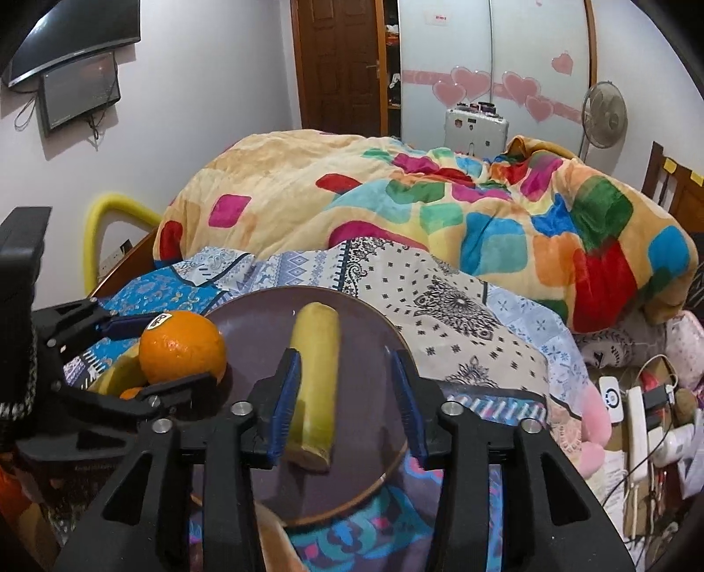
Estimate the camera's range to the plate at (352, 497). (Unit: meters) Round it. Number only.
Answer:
0.11
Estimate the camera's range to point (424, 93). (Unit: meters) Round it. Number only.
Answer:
1.39
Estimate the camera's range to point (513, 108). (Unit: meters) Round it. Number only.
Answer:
1.21
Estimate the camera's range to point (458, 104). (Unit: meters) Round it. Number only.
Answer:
1.24
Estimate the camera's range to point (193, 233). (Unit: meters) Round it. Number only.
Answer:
0.56
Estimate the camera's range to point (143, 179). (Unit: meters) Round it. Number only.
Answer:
1.01
